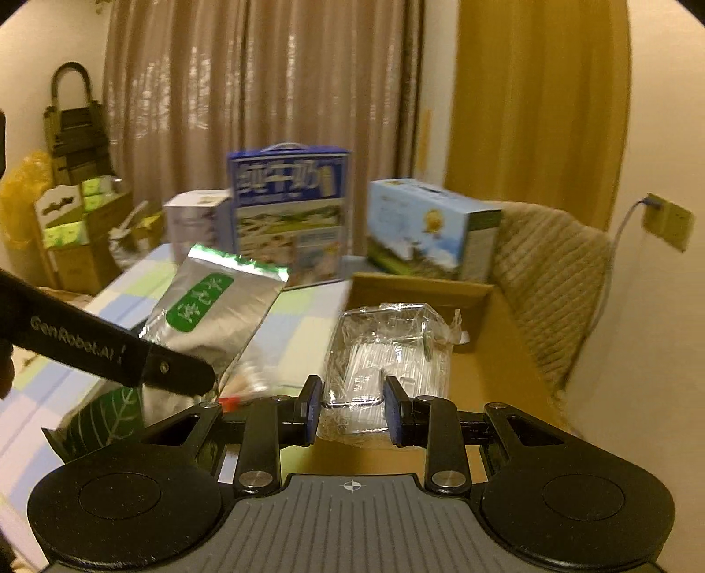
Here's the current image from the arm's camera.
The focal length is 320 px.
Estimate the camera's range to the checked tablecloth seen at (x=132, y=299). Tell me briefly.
The depth is 59.6 centimetres.
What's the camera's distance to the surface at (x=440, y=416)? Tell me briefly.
Estimated at 8.4 centimetres.
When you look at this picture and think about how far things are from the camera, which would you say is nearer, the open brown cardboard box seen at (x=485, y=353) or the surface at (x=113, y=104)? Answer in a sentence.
The open brown cardboard box seen at (x=485, y=353) is closer to the camera.
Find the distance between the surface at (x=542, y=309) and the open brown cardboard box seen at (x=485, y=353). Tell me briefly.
Around 42.7 centimetres.
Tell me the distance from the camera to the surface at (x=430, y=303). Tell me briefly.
It's about 46.5 centimetres away.
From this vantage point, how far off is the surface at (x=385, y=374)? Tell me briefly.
14.6 centimetres or so.
